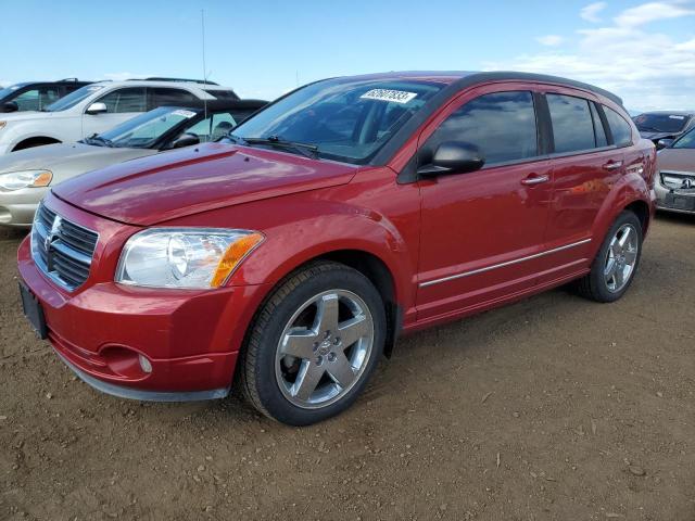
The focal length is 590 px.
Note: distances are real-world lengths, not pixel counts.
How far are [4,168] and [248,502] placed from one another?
4510 mm

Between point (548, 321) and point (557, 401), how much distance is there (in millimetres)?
1167

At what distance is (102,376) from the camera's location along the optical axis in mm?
2416

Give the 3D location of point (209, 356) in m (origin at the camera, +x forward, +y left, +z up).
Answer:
(2.37, 0.56, -0.39)

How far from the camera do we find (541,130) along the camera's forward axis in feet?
12.0

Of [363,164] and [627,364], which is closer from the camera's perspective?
[363,164]

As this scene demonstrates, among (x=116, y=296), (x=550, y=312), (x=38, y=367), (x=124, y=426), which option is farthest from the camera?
(x=550, y=312)

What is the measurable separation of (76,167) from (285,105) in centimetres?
261

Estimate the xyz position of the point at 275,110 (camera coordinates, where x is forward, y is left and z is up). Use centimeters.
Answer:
(394, 48, 100)

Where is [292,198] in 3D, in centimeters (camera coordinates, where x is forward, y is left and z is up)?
(257, 24, 27)

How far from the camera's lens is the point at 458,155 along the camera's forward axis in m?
2.88

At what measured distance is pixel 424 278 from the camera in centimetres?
306

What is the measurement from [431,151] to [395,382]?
4.09 ft

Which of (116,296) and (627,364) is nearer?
(116,296)

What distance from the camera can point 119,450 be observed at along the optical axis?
2539mm

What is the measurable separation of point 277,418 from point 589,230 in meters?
2.62

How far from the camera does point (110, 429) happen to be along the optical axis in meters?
2.69

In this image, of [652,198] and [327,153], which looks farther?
[652,198]

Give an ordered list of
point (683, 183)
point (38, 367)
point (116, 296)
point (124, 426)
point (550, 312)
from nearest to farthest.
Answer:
point (116, 296) < point (124, 426) < point (38, 367) < point (550, 312) < point (683, 183)

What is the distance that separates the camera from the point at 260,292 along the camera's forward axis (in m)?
2.38

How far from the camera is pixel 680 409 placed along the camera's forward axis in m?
3.04

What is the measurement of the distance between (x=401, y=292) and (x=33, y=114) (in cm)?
702

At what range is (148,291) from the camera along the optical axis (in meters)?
2.28
